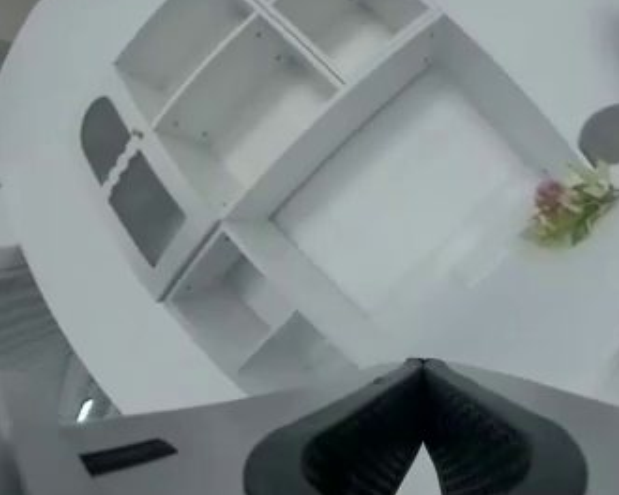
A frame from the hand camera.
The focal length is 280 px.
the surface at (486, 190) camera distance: 719 mm
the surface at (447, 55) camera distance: 598 mm
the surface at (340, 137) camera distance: 774 mm
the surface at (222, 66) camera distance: 698 mm
